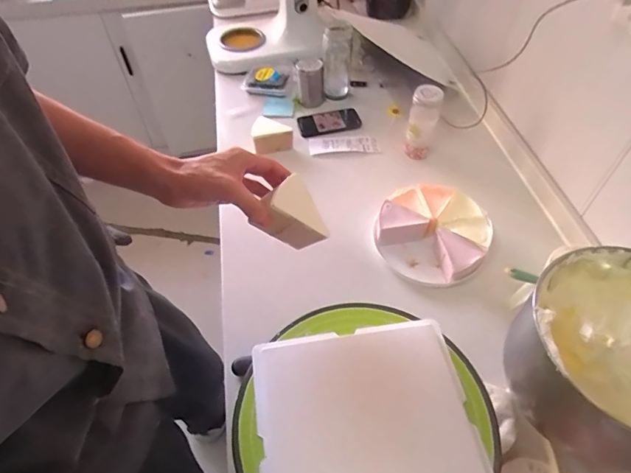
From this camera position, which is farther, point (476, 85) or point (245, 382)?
point (476, 85)

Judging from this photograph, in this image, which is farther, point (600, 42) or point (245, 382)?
point (600, 42)

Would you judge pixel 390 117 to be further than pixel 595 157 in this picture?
Yes

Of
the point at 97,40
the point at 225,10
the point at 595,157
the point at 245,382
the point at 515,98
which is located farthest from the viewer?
the point at 97,40

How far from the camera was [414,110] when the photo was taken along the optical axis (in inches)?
33.75

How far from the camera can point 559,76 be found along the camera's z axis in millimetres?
808

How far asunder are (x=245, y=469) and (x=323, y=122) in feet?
2.526

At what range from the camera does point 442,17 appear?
126.7 centimetres

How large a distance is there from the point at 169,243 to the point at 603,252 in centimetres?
159.5

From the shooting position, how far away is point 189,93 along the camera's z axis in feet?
5.557

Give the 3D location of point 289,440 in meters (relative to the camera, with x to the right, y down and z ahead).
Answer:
(-0.029, 0.225, 0.467)

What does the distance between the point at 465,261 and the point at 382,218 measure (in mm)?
162

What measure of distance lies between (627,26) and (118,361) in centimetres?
76.3

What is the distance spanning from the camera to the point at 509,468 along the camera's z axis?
0.544 m

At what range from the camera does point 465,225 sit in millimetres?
762

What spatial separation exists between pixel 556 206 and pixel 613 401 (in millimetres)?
424

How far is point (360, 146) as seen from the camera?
3.140 ft

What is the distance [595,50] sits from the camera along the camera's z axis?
687 millimetres

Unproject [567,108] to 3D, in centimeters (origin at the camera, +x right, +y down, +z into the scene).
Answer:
(50.7, -25.7, 84.9)

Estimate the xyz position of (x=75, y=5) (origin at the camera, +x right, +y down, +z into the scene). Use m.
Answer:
(-0.874, -0.842, 1.540)

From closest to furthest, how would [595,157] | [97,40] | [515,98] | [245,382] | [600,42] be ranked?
1. [245,382]
2. [600,42]
3. [595,157]
4. [515,98]
5. [97,40]

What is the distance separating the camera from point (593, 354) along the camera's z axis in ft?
1.523

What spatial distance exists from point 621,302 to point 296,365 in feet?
1.318
